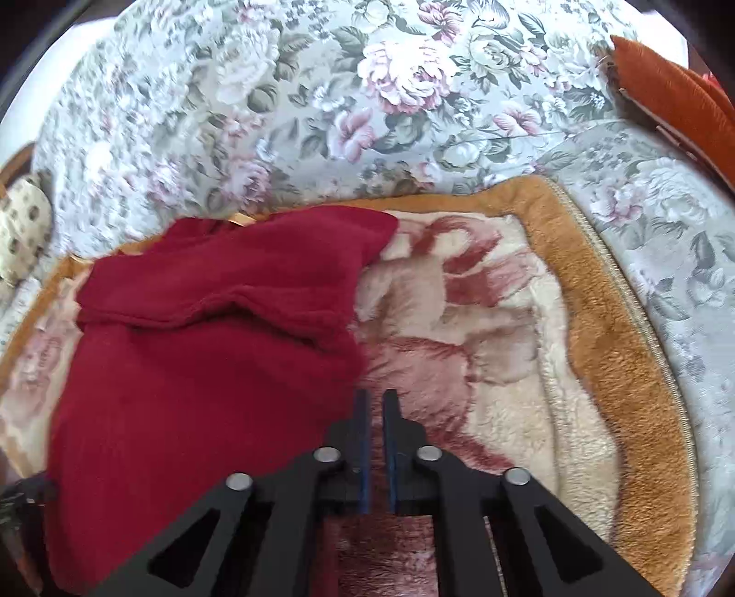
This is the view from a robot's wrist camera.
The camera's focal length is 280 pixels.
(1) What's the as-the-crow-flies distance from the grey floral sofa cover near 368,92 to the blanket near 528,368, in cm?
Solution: Approximately 33.3 cm
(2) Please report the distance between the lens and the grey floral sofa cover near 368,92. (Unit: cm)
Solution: Approximately 25.1 cm
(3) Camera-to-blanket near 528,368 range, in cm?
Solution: Approximately 15.6 cm
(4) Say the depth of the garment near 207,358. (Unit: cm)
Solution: Approximately 16.0 cm
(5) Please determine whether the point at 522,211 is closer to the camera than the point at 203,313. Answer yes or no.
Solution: No
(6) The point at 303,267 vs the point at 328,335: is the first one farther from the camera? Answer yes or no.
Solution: Yes
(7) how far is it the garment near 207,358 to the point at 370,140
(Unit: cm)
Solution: Approximately 28.6 cm
